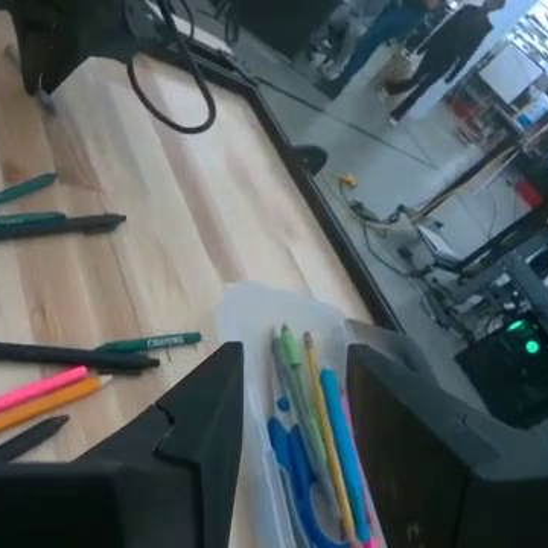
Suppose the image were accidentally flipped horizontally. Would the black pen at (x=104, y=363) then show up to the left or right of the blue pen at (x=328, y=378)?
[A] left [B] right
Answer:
[B] right
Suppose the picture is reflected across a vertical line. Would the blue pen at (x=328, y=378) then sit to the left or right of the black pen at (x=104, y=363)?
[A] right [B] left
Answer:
[B] left
